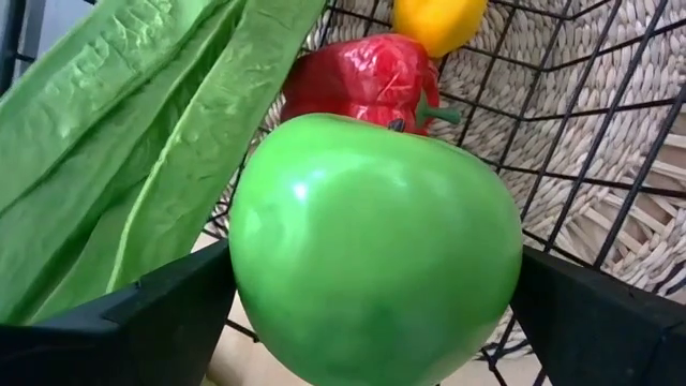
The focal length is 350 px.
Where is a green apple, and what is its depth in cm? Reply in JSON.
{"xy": [374, 247], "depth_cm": 7.4}
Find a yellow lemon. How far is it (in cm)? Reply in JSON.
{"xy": [435, 19], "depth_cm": 16.8}
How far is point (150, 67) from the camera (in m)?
0.124
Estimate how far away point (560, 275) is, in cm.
8.0
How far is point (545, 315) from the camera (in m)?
0.085
